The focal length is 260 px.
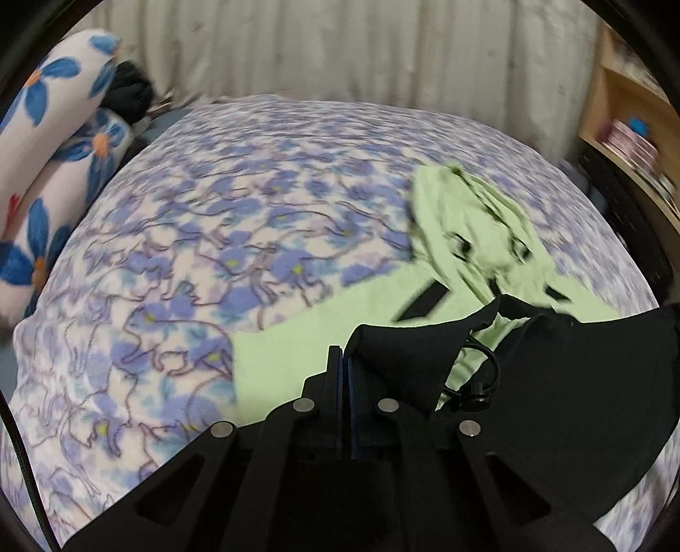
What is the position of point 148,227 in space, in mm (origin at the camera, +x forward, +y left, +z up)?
(305, 279, 89)

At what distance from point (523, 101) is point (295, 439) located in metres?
1.44

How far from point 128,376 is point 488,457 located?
10.69 inches

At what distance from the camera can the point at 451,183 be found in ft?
1.30

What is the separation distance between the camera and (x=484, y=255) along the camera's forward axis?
0.31 m

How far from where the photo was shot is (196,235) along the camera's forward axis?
308mm

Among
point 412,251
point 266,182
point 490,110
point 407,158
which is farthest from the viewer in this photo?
point 490,110

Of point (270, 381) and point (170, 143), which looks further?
point (170, 143)

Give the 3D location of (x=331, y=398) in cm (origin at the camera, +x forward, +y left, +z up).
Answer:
(8.2, 0.2, -3.7)

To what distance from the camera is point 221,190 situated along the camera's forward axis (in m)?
0.37

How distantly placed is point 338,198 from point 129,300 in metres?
0.32

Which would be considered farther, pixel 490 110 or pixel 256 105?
pixel 490 110

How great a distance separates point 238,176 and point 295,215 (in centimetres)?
15.1

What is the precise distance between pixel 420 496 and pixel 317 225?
1.060 feet

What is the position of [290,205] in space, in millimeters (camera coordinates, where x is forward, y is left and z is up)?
(357, 69, 118)

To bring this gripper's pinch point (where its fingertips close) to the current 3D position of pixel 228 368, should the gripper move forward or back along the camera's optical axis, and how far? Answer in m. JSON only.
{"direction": "forward", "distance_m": 0.079}

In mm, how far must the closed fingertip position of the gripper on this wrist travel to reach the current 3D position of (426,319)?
136

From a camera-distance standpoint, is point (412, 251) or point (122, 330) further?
point (412, 251)

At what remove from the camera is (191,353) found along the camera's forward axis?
0.705ft

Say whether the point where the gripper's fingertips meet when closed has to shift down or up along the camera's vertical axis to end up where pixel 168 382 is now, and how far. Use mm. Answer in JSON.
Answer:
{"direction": "down", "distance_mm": 49}

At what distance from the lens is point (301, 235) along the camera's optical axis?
322 mm

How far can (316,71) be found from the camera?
2.654ft

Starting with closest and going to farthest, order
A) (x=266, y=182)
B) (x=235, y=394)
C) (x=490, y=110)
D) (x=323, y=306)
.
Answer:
(x=235, y=394) → (x=323, y=306) → (x=266, y=182) → (x=490, y=110)

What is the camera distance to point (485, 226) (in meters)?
0.34

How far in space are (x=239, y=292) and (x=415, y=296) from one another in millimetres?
183

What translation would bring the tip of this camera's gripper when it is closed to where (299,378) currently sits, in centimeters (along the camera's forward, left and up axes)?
(7.5, 3.2, -4.0)

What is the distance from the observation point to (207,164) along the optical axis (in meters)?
0.41
